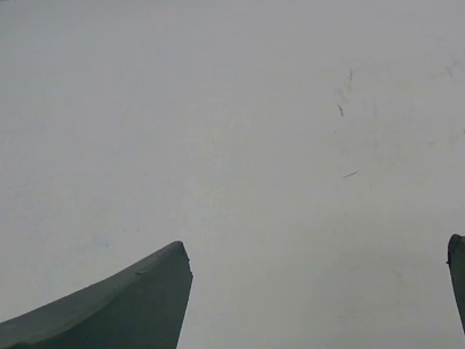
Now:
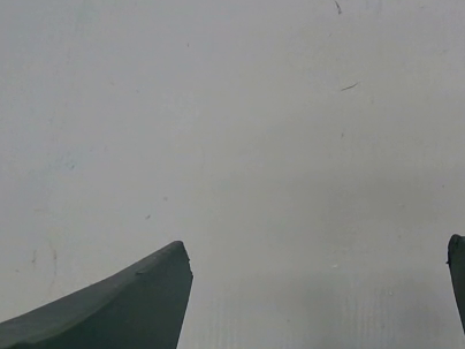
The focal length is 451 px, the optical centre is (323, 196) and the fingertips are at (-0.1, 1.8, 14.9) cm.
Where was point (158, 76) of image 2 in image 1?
[186, 168]
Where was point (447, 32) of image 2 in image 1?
[433, 128]
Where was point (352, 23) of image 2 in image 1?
[353, 123]
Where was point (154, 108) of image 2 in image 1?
[181, 194]
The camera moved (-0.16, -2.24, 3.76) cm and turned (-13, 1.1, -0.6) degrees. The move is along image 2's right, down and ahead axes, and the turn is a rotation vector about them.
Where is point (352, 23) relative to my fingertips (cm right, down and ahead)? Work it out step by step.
In image 1: (353, 123)
Lens distortion: small, but the parallax is too slight for a reliable depth
Depth by eye ≈ 32.0 cm
Right of the camera = (x - centre x) × depth / focal length = (352 - 323) × 32.0 / 451 = 2.1 cm
Down from the camera = (y - centre y) × depth / focal length = (23 - 196) × 32.0 / 451 = -12.3 cm
From the fingertips = (right, down, depth) - fingertips = (2.1, -12.3, 32.0) - (-0.1, 1.8, 14.9) = (2.2, -14.1, 17.1) cm
Is that point where the fingertips would close? no
